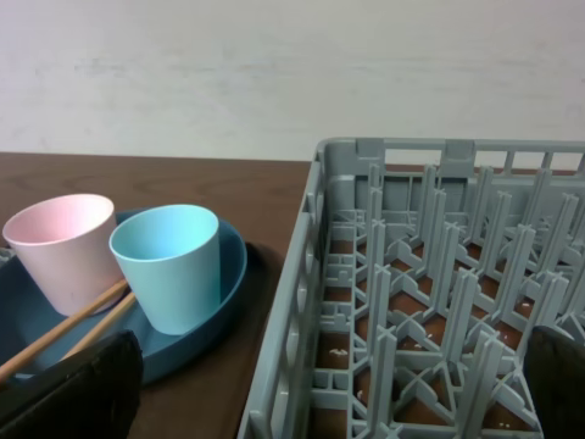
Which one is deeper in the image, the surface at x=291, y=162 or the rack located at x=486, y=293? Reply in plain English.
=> I think the surface at x=291, y=162.
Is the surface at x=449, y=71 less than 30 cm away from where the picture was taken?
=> No
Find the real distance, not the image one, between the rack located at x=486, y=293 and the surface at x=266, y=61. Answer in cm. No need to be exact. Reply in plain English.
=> Just about 42 cm.
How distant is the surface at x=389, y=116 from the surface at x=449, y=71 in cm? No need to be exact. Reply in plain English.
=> 10 cm
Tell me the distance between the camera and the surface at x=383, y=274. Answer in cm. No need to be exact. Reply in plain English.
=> 24 cm or so.
